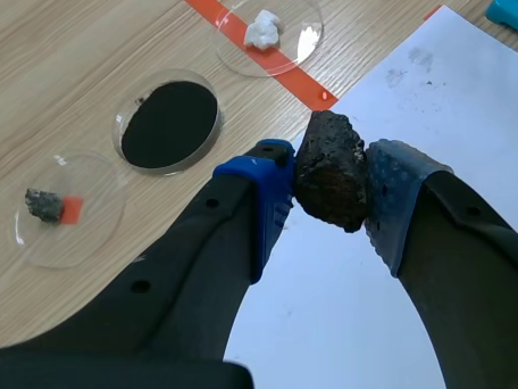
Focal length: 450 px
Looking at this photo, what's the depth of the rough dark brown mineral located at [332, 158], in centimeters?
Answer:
13.6 cm.
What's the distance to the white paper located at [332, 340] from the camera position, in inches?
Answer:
10.3 in.
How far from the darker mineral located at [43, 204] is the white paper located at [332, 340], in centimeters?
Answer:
22.4 cm.
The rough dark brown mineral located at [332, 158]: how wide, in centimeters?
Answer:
2.2 cm.
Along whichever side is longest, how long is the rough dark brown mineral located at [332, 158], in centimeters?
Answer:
3.8 cm.
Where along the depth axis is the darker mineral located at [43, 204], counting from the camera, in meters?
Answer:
0.323 m.
